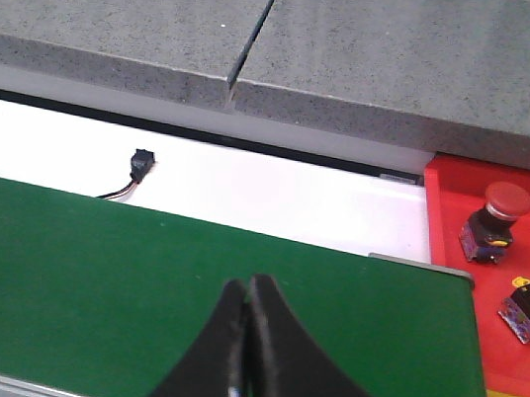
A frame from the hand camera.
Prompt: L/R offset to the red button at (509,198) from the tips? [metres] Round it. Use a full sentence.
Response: I need to move sideways to line up with the red button at (509,198), and the move is 0.22 metres right.

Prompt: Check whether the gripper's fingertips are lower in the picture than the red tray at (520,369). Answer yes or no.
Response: No.

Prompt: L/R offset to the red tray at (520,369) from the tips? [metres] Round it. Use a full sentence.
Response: I need to move sideways to line up with the red tray at (520,369), and the move is 0.21 metres right.

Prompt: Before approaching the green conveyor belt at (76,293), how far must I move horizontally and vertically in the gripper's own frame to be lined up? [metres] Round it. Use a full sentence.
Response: The in-plane displacement from the gripper axis to the green conveyor belt at (76,293) amounts to 0.12 metres left and 0.11 metres down.

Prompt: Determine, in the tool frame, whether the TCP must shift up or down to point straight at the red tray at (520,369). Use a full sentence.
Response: In the gripper's own frame, the vertical direction toward the red tray at (520,369) is down.

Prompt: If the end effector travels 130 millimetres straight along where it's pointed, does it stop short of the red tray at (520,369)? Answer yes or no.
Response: Yes.

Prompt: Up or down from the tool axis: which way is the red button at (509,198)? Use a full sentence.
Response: In the tool frame, the vertical direction toward the red button at (509,198) is down.

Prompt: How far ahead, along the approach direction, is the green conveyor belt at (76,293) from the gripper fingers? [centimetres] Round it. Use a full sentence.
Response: Along the tool axis, the green conveyor belt at (76,293) sits beyond the tool tip by 18 centimetres.

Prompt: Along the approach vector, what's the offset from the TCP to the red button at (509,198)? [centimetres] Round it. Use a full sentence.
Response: The approach depth from the fingertips to the red button at (509,198) is about 29 centimetres.

